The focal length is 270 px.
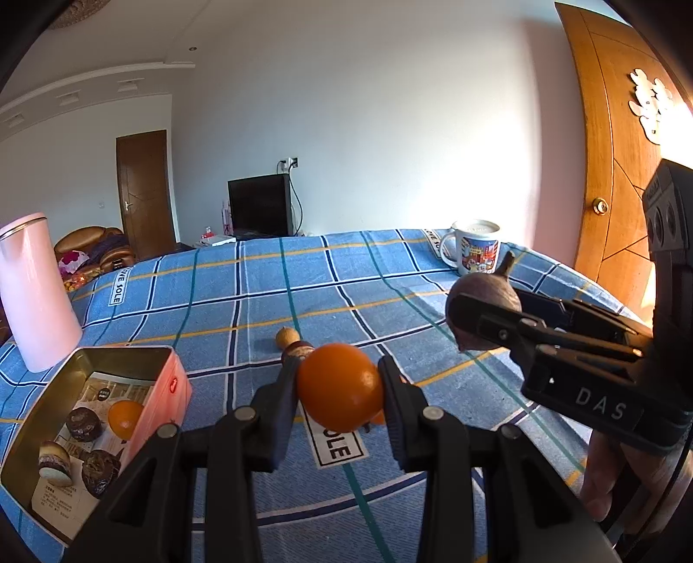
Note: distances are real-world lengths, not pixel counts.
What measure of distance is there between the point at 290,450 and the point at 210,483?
0.425 feet

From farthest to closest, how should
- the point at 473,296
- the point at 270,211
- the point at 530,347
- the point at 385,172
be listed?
the point at 270,211 > the point at 385,172 > the point at 473,296 > the point at 530,347

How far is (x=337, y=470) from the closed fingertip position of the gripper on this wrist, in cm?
8.2

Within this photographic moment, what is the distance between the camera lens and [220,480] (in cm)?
4.9

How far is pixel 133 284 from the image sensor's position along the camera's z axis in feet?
1.166

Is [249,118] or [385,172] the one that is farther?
[249,118]

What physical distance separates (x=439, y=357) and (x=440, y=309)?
103 millimetres

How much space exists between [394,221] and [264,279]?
3.502 ft

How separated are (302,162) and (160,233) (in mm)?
3272

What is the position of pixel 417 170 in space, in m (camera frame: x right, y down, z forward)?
(0.377, -0.603, 1.133)

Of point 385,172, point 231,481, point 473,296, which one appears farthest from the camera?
point 385,172

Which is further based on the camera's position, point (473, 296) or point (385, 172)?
point (385, 172)

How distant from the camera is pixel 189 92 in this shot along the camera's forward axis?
7.607ft

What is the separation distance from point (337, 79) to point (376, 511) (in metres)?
1.747

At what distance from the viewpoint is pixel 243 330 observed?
30.1 cm

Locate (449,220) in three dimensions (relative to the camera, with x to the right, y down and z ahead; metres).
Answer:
(0.514, -0.353, 1.128)

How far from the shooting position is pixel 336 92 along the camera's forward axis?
1.210 metres

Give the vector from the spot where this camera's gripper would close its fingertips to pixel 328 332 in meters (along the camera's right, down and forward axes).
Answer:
(-0.012, 0.007, 0.171)

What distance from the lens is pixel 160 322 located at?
31.5 centimetres

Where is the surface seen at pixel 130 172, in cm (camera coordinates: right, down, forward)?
(-315.7, -187.2, 274.5)

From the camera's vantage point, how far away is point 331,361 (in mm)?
102

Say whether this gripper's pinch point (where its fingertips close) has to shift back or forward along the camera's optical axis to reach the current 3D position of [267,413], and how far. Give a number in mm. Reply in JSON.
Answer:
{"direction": "back", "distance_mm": 52}

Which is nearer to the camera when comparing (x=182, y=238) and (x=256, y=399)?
(x=256, y=399)

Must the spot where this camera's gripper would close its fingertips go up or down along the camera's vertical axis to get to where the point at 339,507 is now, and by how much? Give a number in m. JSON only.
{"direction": "down", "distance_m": 0.092}

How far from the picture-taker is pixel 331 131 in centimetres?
134.7

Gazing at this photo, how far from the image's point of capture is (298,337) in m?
0.272

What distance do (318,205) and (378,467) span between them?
1.631 meters
